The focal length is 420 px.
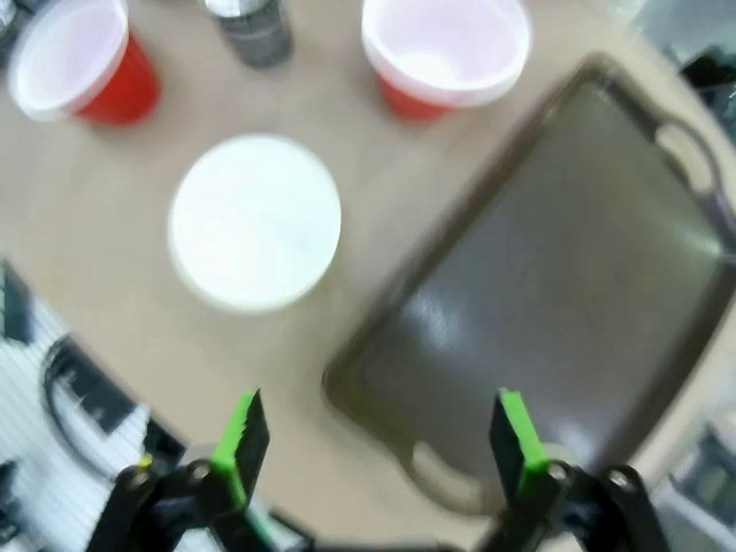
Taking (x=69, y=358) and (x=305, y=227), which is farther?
(x=69, y=358)

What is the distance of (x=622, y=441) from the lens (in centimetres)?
33.1

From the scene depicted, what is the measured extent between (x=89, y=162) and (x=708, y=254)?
0.596 meters

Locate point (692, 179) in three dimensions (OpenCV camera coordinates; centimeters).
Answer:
(32.0, -10.2, 31.4)

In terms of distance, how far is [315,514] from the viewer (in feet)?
1.077

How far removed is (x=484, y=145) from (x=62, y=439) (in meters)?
0.639

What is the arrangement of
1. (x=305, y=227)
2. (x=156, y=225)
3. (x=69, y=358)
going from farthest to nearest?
1. (x=69, y=358)
2. (x=156, y=225)
3. (x=305, y=227)

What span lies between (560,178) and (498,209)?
2.54 inches

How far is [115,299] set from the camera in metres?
0.305

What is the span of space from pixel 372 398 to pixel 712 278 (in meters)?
0.363

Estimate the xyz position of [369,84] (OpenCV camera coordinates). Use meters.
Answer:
(0.001, -0.157, 0.305)

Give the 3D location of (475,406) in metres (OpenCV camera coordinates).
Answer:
(0.087, 0.100, 0.324)

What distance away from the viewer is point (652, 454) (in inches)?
13.57

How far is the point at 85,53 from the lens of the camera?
0.191 metres

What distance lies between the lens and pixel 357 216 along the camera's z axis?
1.019 ft

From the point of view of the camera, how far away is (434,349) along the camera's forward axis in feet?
1.046

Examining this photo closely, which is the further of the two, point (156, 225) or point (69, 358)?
point (69, 358)

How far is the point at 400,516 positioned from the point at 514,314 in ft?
0.669

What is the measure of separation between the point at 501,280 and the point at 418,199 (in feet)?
0.299

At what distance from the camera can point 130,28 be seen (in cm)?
28.9

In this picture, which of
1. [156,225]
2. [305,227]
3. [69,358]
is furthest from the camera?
[69,358]

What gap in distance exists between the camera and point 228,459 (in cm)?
10.0

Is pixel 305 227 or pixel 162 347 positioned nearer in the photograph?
pixel 305 227
